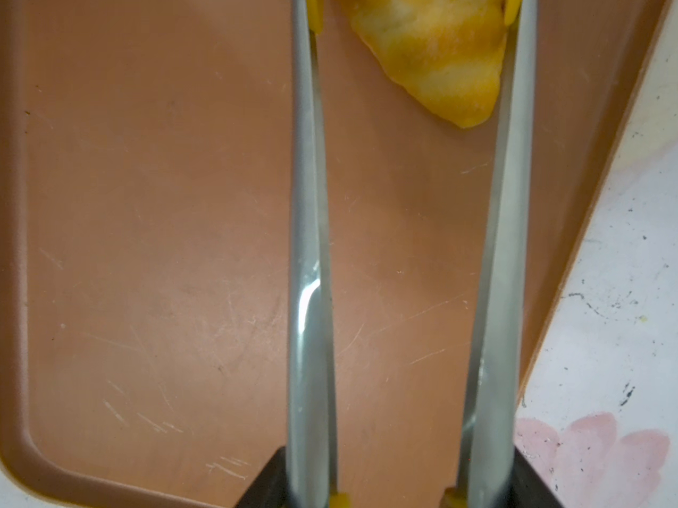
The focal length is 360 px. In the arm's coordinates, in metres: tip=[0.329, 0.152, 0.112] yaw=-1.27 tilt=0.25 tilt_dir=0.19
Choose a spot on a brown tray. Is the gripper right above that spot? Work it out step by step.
Brown tray: pixel (132, 77)
Spot straight below the gripper: (388, 324)
Gap right in the image ~ -0.115 m
Gap up in the image ~ 0.110 m
Image right, in the arm's axes = (cos(yaw), sin(yaw)) = (cos(-1.27), sin(-1.27)) = (0.296, -0.955)
Image up, in the arm's axes = (-sin(yaw), cos(yaw)) = (0.955, 0.296)
Move = gap right * image right + gap up * image up = -0.115 * (0.296, -0.955) + 0.110 * (0.955, 0.296) = (0.071, 0.142) m
Target = tip + move = (0.329, 0.152) + (0.071, 0.142) = (0.400, 0.294) m
Distance to move = sqrt(0.071**2 + 0.142**2) = 0.159 m
Lined up (within 0.02 m)? 0.159 >= 0.02, so no
